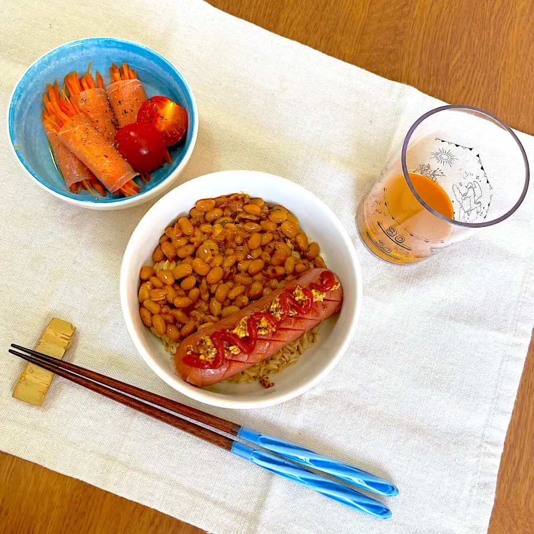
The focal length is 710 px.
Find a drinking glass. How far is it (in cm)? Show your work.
Pixel: (443, 184)
Opposite edges: (366, 246), (512, 130)
Apparent size = √((512 - 366)² + (246 - 130)²) = 186 px
Actual size ≈ 9.9 cm
Depth = focal length · actual size / apparent size = 710 · 9.9 / 186 = 37.8 cm
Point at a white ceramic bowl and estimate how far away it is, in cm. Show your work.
Pixel: (314, 229)
Opposite edges: (153, 206), (337, 361)
Apparent size = √((337 - 153)² + (361 - 206)²) = 241 px
Actual size ≈ 12.4 cm
Depth = focal length · actual size / apparent size = 710 · 12.4 / 241 = 36.5 cm
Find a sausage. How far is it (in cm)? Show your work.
Pixel: (263, 340)
Opposite edges: (179, 375), (341, 288)
Apparent size = √((341 - 179)² + (375 - 288)²) = 184 px
Actual size ≈ 9.1 cm
Depth = focal length · actual size / apparent size = 710 · 9.1 / 184 = 35.1 cm
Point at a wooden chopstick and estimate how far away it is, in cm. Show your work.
Pixel: (231, 444)
Opposite edges: (14, 347), (389, 511)
Apparent size = √((389 - 14)² + (511 - 347)²) = 409 px
Actual size ≈ 21.6 cm
Depth = focal length · actual size / apparent size = 710 · 21.6 / 409 = 37.5 cm
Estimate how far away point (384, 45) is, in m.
0.441
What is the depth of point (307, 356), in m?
0.379
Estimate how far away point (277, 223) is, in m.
0.381
